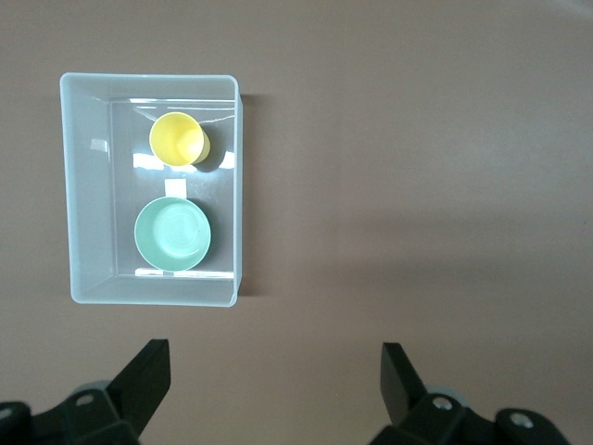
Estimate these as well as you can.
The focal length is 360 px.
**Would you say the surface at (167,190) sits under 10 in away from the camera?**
No.

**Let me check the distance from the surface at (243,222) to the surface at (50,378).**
17.6 in.

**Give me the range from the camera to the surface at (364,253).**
23.9 in.

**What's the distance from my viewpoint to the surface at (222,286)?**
22.8 in.

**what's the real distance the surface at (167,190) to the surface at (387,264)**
15.4 in.

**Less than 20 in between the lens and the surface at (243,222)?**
No.

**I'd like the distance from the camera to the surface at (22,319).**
24.5 in.

